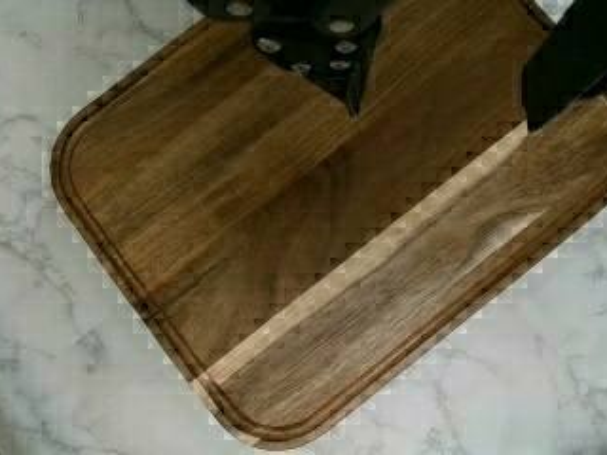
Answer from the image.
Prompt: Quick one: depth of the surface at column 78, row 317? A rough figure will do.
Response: Roughly 467 millimeters.

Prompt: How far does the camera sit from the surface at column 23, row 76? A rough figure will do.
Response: Roughly 490 millimeters.

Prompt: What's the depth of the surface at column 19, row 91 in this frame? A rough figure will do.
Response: Roughly 489 millimeters.

